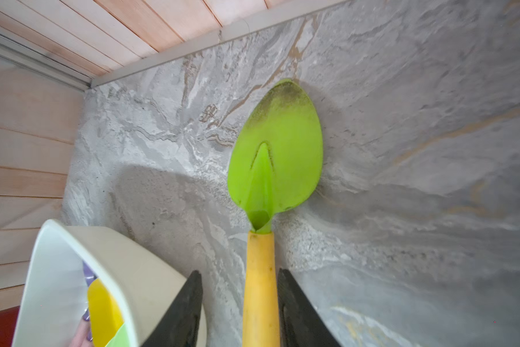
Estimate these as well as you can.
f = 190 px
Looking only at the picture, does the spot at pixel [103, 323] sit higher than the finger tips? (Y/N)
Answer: N
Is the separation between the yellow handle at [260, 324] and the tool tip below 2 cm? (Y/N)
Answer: N
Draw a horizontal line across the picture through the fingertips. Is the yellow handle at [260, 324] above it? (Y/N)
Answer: N
